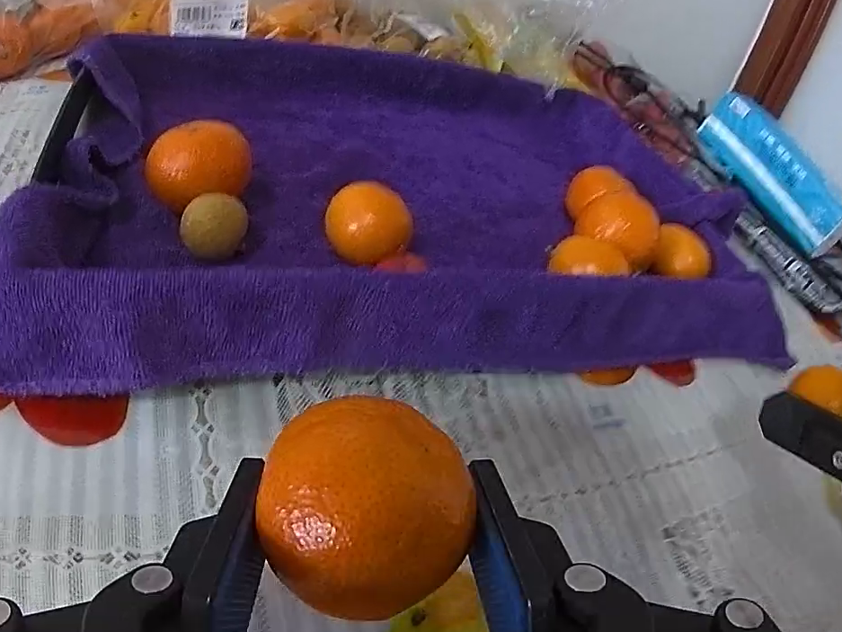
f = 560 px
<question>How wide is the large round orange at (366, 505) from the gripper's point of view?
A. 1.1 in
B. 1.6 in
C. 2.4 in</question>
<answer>B</answer>
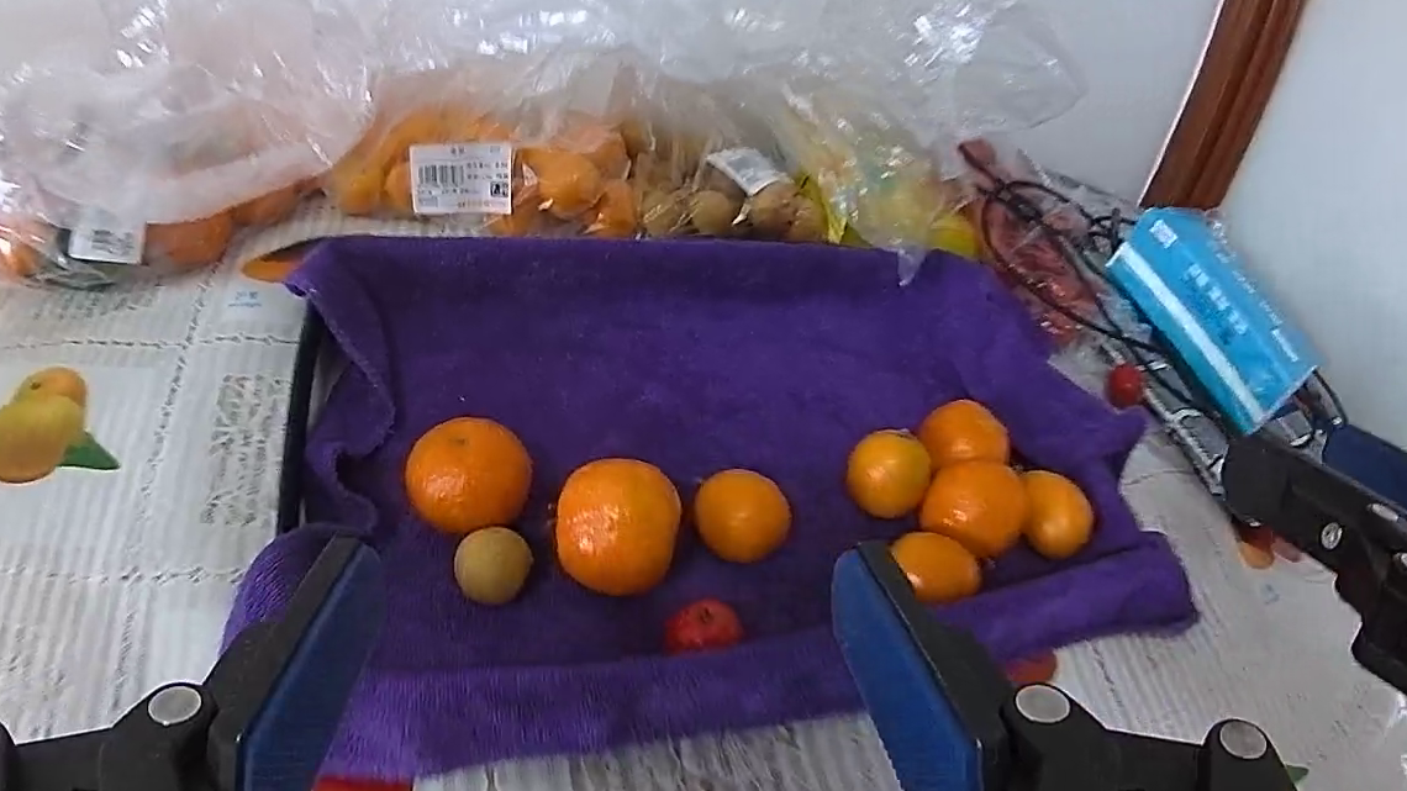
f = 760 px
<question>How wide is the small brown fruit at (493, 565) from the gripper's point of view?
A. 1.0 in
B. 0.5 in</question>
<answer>A</answer>
